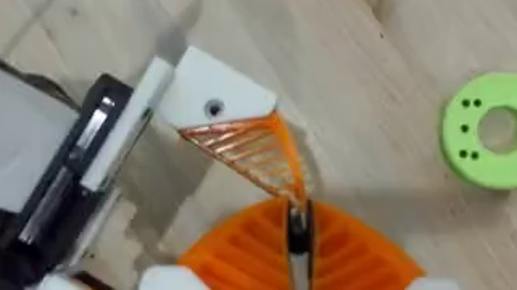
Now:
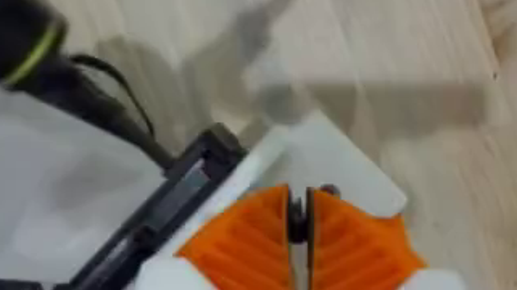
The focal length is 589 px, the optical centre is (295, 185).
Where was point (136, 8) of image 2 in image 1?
[73, 52]
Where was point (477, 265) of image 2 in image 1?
[412, 201]
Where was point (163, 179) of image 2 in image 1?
[76, 115]
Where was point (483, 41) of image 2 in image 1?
[364, 10]
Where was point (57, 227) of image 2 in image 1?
out of view
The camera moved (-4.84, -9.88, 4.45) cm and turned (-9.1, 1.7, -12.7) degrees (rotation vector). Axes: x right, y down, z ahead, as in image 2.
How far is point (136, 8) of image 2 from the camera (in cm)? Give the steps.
Same point in image 1: (73, 52)
Lens distortion: small
Corrected for the turn = (73, 52) rotated by (9.1, -1.7, 12.7) degrees = (87, -104)
Shift in y = -104 - 8 = -112 px
Pixels from centre = -104 - 185 = -289 px
Depth = (focal length * move down - pixels from centre * move ahead) / shift = (589 * (-9.88) - (-289) * 4.45) / (-112) = (-5819.32 - (-1286.05)) / (-112) = -4533.27 / (-112) = 40.5 cm
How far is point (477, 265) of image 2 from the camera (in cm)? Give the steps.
Same point in image 1: (412, 201)
Lens distortion: small
Corrected for the turn = (412, 201) rotated by (9.1, -1.7, 12.7) degrees = (399, 131)
Shift in y = 131 - 265 = -134 px
Pixels from centre = 131 - 185 = -54 px
Depth = (focal length * move down - pixels from centre * move ahead) / shift = (589 * (-9.88) - (-54) * 4.45) / (-134) = (-5819.32 - (-240.3)) / (-134) = -5579.02 / (-134) = 41.6 cm
